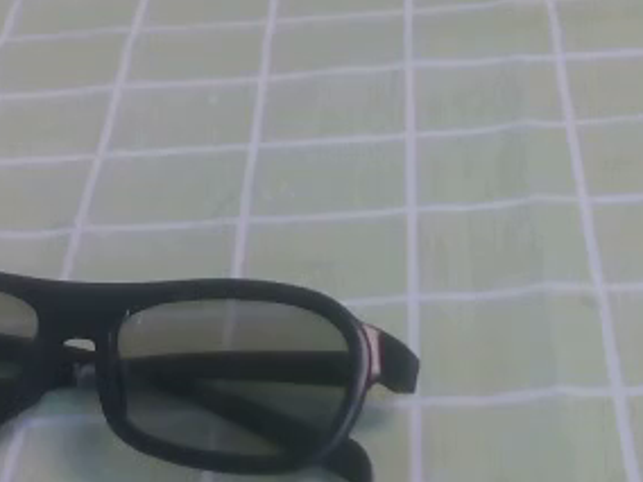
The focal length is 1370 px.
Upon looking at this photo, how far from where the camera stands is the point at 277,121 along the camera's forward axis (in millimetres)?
448

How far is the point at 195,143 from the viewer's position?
1.450 feet

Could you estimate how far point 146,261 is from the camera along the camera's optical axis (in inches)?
15.49

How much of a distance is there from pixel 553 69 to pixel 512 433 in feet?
0.557

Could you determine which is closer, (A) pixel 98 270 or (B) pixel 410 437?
(B) pixel 410 437

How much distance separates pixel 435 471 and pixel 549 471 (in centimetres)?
2.6

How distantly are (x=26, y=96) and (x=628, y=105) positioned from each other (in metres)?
0.201

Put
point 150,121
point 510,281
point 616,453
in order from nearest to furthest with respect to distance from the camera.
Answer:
point 616,453, point 510,281, point 150,121

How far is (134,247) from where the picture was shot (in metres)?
0.400

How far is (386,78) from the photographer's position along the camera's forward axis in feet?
1.514

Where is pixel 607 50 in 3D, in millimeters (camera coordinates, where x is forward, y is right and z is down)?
(460, 94, -62)

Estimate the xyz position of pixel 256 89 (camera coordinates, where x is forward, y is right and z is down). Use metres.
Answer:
(0.465, -0.021, -0.050)

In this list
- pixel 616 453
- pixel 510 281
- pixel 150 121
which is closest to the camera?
pixel 616 453

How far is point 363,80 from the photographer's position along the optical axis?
1.519 feet

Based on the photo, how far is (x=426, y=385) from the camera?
0.338 meters

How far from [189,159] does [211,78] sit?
0.049 meters

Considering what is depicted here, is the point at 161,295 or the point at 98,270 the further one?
the point at 98,270

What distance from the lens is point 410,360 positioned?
1.096ft

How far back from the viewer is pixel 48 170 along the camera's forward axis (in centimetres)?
43.8

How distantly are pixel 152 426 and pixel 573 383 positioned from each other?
0.104m

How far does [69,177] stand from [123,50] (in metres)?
0.079

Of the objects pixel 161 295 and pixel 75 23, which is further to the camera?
pixel 75 23

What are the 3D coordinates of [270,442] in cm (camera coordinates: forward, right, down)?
(32.7, -1.2, 4.8)
